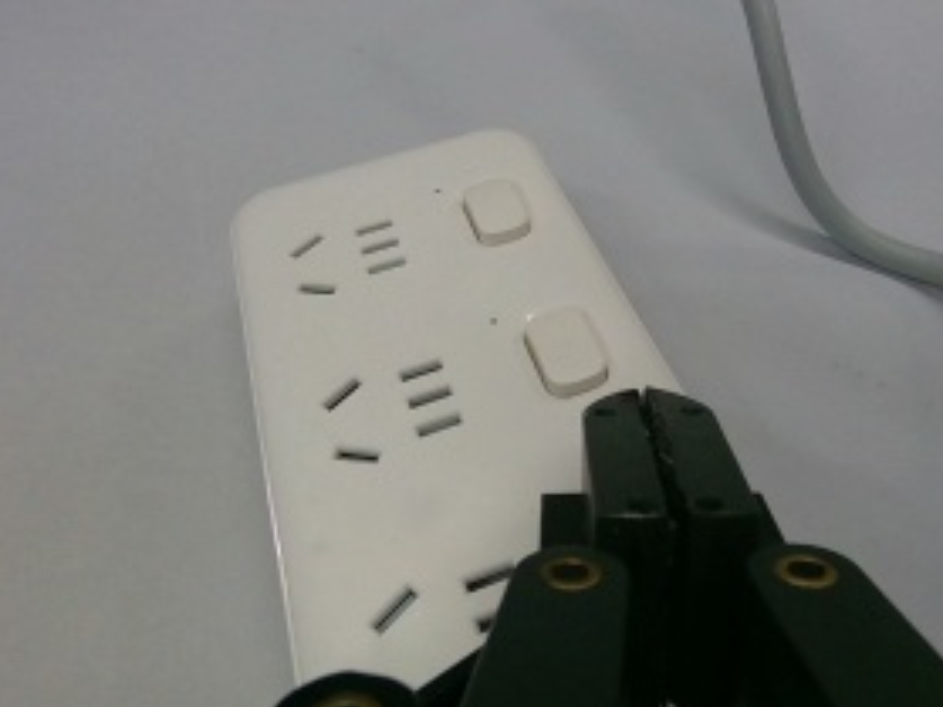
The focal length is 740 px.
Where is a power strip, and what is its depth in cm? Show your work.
Position in the image: (444, 329)
Edges: (263, 438), (670, 374)
Size in the image = sqrt((670 - 263)^2 + (438 - 374)^2) = 412 px
True size ≈ 7.0 cm
Depth = focal length * true size / size in the image = 740 * 7.0 / 412 = 12.6 cm
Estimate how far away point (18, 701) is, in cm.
12.7
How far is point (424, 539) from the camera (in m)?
0.110
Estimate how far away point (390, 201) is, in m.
0.158
